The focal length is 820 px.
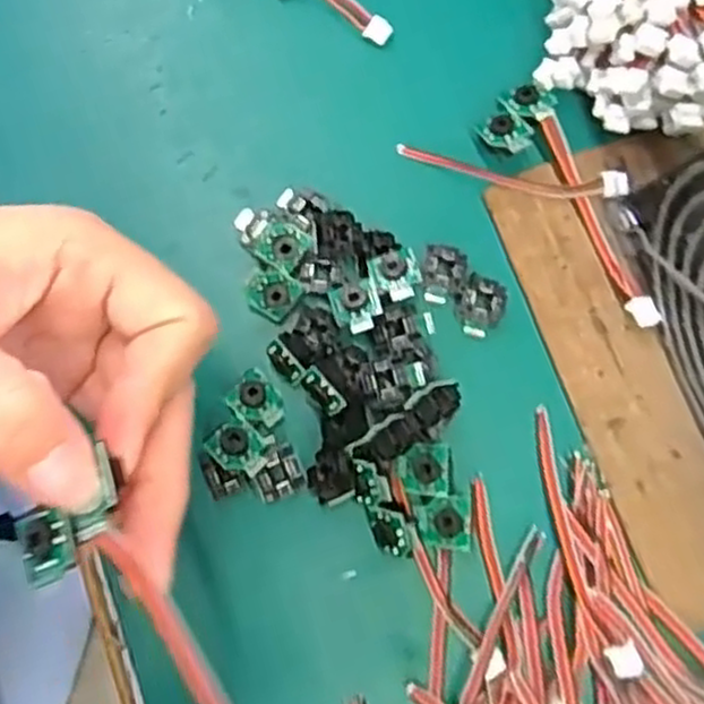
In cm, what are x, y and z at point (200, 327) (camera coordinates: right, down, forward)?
(-3.6, -0.7, 19.3)

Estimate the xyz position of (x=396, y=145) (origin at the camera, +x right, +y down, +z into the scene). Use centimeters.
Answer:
(1.5, -7.2, 27.8)

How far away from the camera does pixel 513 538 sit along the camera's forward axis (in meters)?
0.274

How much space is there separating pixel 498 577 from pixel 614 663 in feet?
0.122

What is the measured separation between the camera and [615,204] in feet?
0.903

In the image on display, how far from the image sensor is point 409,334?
0.259 meters

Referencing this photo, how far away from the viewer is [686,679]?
0.876 ft

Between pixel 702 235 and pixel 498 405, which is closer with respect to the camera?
pixel 702 235

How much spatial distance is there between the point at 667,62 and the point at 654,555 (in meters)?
0.148

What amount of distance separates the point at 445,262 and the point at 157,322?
113 millimetres

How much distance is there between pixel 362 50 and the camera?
279 mm

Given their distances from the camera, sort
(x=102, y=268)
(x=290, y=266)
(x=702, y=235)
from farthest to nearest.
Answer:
1. (x=290, y=266)
2. (x=702, y=235)
3. (x=102, y=268)

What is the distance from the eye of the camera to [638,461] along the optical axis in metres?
0.276

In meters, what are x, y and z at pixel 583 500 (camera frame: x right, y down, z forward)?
(0.068, 0.042, 0.272)

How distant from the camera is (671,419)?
27.7 centimetres

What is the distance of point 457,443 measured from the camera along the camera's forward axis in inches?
10.86

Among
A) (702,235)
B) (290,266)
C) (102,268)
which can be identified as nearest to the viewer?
(102,268)

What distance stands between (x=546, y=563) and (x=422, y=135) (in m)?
0.139

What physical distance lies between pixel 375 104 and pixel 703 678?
0.196m

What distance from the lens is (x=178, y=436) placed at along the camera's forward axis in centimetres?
19.6

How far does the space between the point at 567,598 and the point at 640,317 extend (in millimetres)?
86

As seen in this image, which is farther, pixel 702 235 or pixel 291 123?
pixel 291 123
